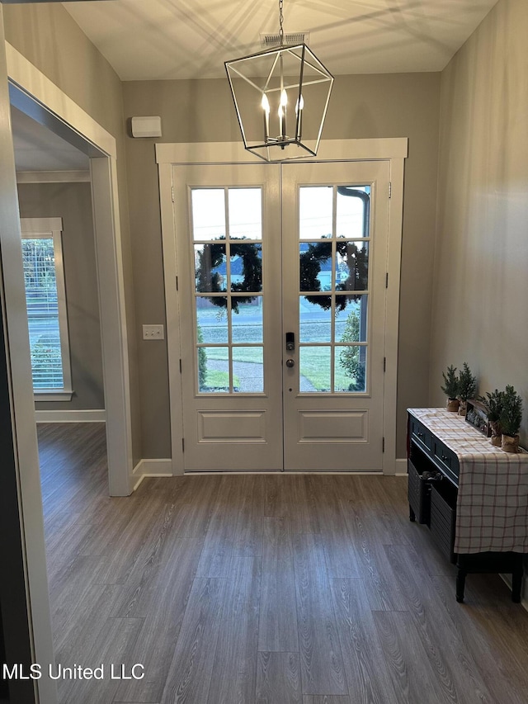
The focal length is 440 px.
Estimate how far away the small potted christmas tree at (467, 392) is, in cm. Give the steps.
Edge pixels: (464, 363), (466, 414)
True span ≈ 30.4 cm
Apparent span = sqrt((466 - 464)^2 + (414 - 363)^2) = 51 px
Depth = focal length * true span / apparent span = 440 * 30.4 / 51 = 262.3 cm
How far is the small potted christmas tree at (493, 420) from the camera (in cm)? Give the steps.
Edge pixels: (496, 389), (494, 445)
True span ≈ 27.4 cm
Apparent span = sqrt((496 - 494)^2 + (445 - 389)^2) = 56 px
Depth = focal length * true span / apparent span = 440 * 27.4 / 56 = 215.3 cm
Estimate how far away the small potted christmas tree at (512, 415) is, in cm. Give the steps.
Edge pixels: (512, 386), (507, 452)
True span ≈ 30.7 cm
Apparent span = sqrt((512 - 507)^2 + (452 - 386)^2) = 66 px
Depth = focal length * true span / apparent span = 440 * 30.7 / 66 = 204.7 cm
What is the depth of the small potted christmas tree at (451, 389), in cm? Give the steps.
Edge pixels: (450, 365), (452, 412)
True span ≈ 28.8 cm
Apparent span = sqrt((452 - 450)^2 + (412 - 365)^2) = 47 px
Depth = focal length * true span / apparent span = 440 * 28.8 / 47 = 269.6 cm
